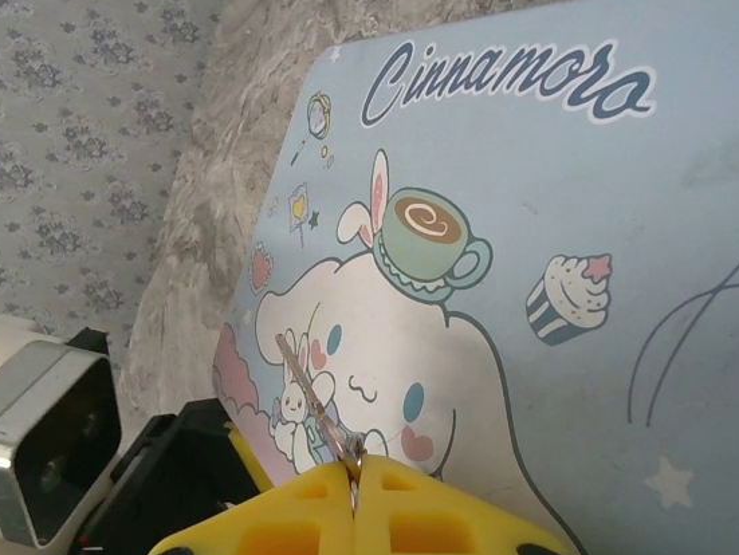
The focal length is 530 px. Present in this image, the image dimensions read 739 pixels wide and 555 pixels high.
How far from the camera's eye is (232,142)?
0.462m

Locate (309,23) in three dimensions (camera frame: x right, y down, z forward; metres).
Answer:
(-0.045, -0.187, 0.386)

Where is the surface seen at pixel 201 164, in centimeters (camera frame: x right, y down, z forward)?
(-16.9, -11.4, 52.4)

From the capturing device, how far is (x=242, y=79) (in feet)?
1.574

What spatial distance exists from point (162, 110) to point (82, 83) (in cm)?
8.9

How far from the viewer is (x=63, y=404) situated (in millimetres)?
124

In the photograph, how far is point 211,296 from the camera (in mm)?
421

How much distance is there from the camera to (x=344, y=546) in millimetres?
63

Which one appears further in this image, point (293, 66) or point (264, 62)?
point (264, 62)

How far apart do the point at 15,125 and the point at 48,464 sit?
0.555 meters

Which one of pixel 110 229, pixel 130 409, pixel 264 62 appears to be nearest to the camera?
pixel 264 62

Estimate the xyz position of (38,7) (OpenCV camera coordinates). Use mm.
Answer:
(-350, -286, 541)

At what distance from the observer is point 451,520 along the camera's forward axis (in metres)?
0.071

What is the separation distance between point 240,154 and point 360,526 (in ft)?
1.347

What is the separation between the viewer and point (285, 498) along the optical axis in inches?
3.00

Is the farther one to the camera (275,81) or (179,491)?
(275,81)

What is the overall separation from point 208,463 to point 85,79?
1.801 feet

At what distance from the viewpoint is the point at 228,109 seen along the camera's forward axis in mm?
493

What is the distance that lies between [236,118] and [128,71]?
0.225 metres

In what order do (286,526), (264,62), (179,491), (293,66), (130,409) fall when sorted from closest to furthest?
(286,526)
(179,491)
(293,66)
(264,62)
(130,409)

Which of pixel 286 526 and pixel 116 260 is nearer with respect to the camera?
pixel 286 526

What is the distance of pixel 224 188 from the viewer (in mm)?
452
